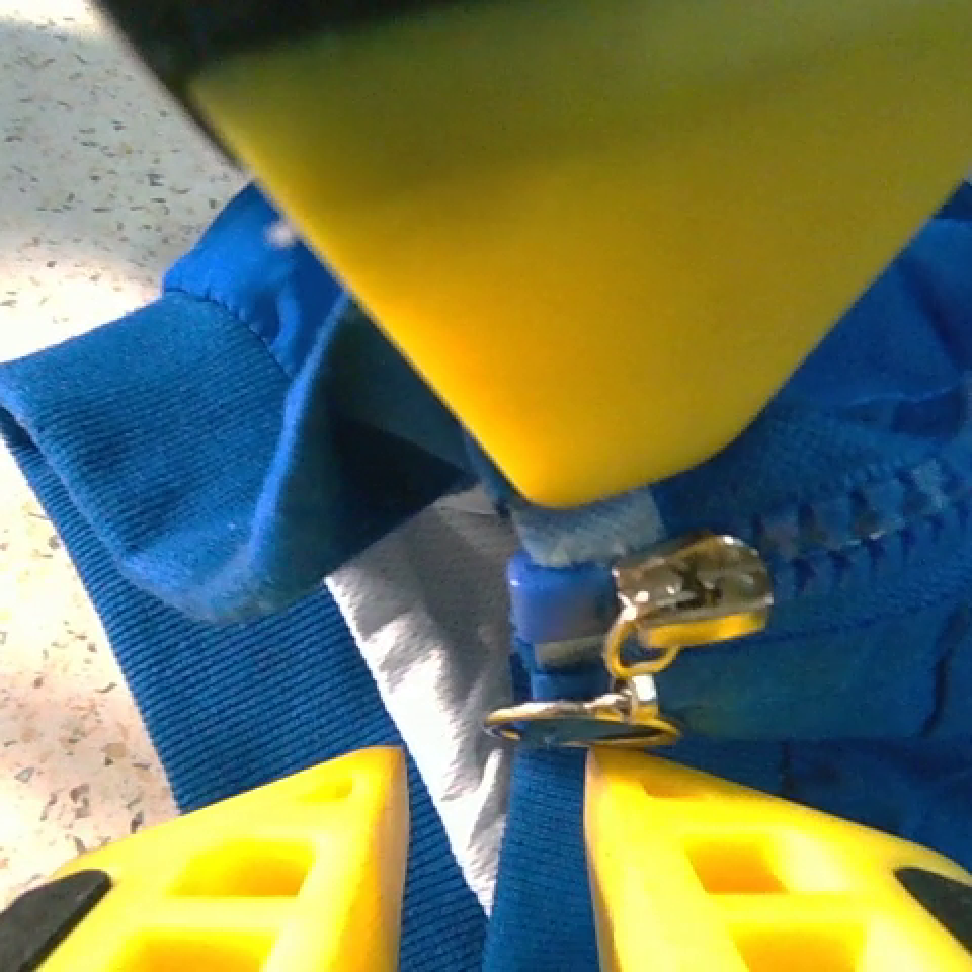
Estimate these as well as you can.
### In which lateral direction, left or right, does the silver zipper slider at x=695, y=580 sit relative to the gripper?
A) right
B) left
A

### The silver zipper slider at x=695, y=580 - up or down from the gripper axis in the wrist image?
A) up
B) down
A

